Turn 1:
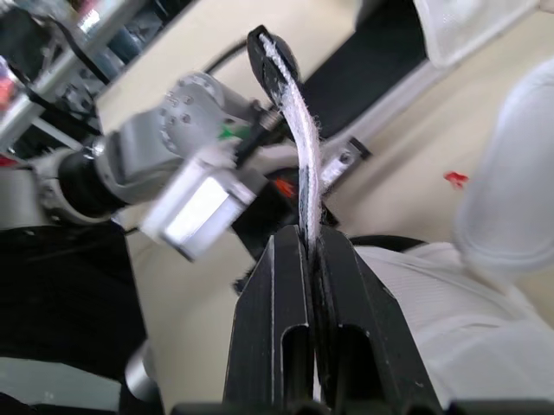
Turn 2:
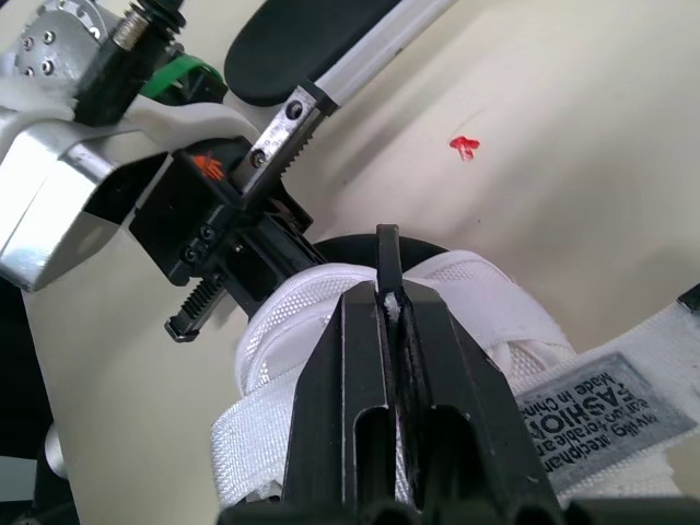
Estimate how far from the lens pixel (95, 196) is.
9.6 cm
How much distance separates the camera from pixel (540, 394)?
8.3 cm
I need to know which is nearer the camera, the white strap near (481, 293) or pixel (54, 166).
pixel (54, 166)
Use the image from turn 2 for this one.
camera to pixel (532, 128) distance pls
17.5 cm
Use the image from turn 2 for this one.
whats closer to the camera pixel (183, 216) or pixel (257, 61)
pixel (183, 216)
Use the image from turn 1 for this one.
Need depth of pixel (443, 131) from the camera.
22.3 cm
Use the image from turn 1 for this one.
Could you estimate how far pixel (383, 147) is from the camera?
24.2 cm
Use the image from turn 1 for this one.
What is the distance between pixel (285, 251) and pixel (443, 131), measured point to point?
19.2 cm
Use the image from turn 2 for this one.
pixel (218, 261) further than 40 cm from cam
nope
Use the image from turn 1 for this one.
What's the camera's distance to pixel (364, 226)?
22.3 cm
